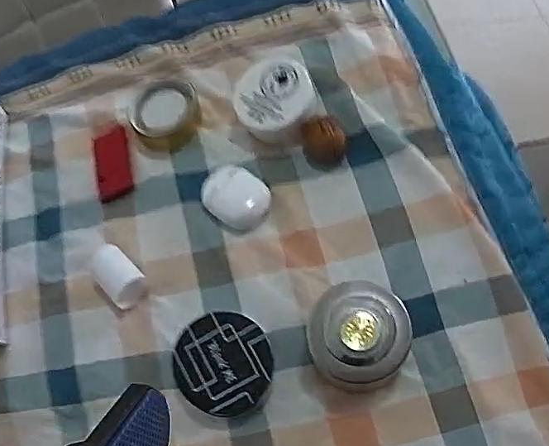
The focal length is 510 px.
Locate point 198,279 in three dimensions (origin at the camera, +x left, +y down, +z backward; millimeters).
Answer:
(60, 43, -393)

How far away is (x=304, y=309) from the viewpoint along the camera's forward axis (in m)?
0.37

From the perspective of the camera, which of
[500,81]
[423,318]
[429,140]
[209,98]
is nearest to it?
[423,318]

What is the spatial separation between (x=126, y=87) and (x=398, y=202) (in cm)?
28.3

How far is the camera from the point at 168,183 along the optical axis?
429mm

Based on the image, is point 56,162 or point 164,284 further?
point 56,162

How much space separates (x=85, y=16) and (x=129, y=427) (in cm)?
92.3

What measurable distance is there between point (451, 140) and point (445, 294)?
0.433ft

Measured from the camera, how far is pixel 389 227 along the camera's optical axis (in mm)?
385

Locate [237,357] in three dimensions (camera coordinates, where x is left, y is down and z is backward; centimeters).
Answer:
(2.7, 9.2, -34.6)

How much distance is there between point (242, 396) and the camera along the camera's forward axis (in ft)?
1.10

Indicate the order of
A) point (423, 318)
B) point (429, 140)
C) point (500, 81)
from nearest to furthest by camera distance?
point (423, 318)
point (429, 140)
point (500, 81)

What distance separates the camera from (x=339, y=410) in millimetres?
337

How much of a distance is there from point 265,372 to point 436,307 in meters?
0.13

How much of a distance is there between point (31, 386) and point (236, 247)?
20.9 cm

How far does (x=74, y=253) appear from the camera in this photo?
1.366ft

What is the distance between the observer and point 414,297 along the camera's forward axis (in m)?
0.36

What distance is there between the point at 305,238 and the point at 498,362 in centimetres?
17.3

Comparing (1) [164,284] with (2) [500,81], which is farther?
(2) [500,81]

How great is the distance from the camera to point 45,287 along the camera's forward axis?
40.6 cm

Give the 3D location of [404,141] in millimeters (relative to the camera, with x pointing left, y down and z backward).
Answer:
(-105, -67, -405)

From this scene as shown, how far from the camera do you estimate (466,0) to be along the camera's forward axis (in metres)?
1.45

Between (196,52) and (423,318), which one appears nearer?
(423,318)
